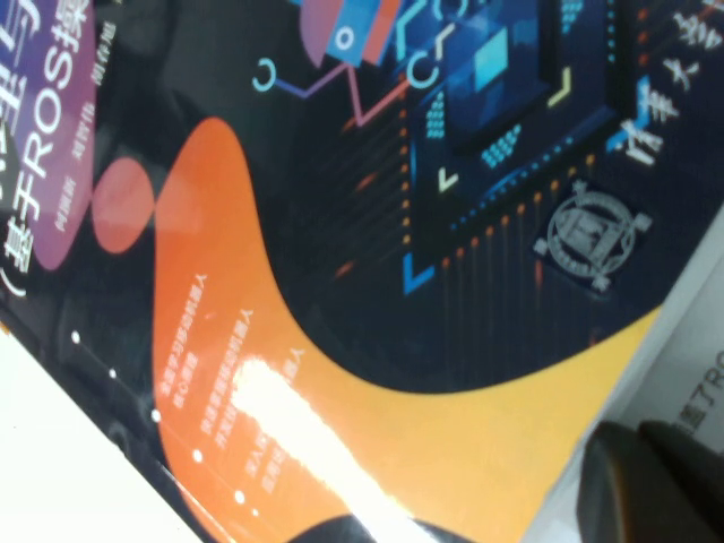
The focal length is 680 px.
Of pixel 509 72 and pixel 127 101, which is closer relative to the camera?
pixel 509 72

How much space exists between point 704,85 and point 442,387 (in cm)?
6.1

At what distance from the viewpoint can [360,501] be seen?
0.130m

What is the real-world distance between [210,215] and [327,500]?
2.41 inches

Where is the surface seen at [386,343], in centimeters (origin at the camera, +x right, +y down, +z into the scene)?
(0.5, 1.0, 12.3)

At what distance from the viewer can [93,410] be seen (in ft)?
0.540

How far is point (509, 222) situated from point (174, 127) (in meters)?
0.073

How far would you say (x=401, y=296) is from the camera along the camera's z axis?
0.121 metres

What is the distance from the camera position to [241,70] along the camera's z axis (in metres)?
0.131

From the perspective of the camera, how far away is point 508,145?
10.9cm

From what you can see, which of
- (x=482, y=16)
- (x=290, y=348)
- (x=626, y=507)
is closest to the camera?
(x=626, y=507)

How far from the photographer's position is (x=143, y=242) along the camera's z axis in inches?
5.88

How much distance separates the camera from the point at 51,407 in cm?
26.3

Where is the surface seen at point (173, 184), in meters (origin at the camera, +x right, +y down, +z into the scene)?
(-0.039, -0.021, 0.143)

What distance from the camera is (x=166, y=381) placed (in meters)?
0.151

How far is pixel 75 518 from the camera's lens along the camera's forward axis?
259 mm

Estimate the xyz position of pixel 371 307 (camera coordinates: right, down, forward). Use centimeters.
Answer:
(0.2, 0.4, 12.4)

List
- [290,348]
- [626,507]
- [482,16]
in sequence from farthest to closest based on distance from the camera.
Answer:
1. [290,348]
2. [482,16]
3. [626,507]

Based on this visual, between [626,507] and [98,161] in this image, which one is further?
[98,161]

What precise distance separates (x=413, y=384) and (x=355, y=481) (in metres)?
0.024

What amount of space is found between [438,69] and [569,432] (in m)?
0.063

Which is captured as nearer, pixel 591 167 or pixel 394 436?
pixel 591 167
